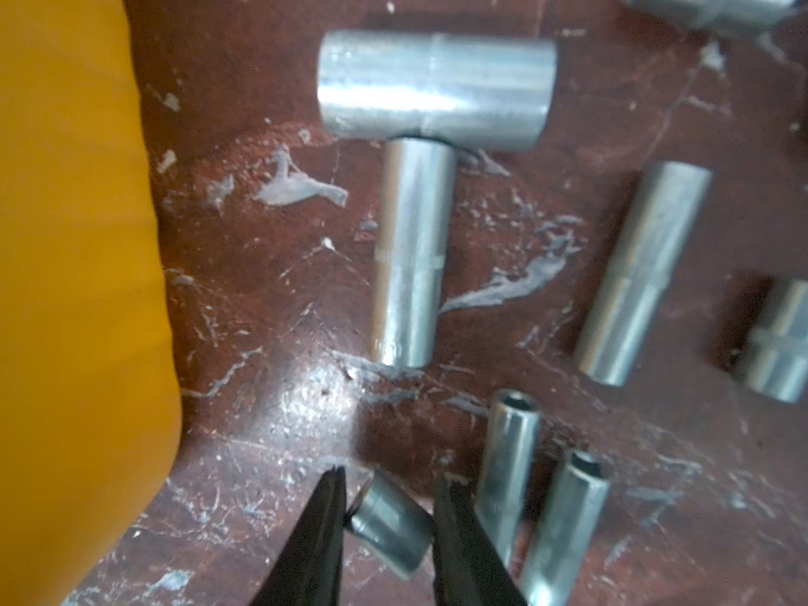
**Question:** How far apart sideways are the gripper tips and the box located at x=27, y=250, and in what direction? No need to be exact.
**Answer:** Left 7 cm.

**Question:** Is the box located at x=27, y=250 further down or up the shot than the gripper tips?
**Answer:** Up.

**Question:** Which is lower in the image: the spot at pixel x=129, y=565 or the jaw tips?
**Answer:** The spot at pixel x=129, y=565.

